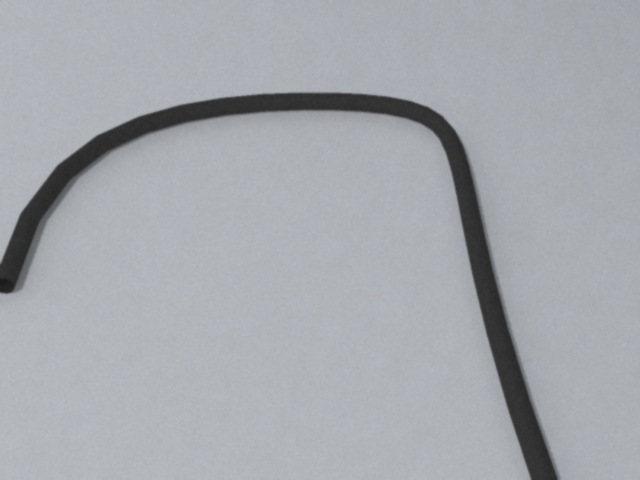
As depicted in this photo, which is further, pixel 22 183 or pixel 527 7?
pixel 527 7

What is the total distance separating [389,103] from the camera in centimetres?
40.9

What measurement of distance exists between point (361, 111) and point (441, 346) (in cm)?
11.6

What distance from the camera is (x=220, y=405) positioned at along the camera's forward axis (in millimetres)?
310

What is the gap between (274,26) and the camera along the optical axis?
1.501ft

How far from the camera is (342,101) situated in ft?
1.346

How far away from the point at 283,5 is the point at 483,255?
0.558 ft

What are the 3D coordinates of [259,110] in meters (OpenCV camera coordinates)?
(-0.021, -0.046, 0.410)

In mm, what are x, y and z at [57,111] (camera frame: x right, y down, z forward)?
(-93, -46, 410)

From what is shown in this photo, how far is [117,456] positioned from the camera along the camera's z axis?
0.970 feet

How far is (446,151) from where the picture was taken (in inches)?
15.43

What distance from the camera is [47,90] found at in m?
0.420

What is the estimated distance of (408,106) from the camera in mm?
408

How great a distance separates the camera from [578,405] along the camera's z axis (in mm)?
313

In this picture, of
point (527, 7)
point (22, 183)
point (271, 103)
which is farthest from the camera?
point (527, 7)

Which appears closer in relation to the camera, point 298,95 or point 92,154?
point 92,154

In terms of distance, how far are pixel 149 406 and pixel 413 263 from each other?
9.5cm

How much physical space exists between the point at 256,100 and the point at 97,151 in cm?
6.0

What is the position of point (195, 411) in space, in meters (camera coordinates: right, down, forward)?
(-0.033, 0.046, 0.308)

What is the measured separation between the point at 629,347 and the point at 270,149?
0.456 ft

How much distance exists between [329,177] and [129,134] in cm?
7.0

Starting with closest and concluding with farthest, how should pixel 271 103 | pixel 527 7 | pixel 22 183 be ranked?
pixel 22 183 → pixel 271 103 → pixel 527 7

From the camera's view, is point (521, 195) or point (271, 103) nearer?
point (521, 195)
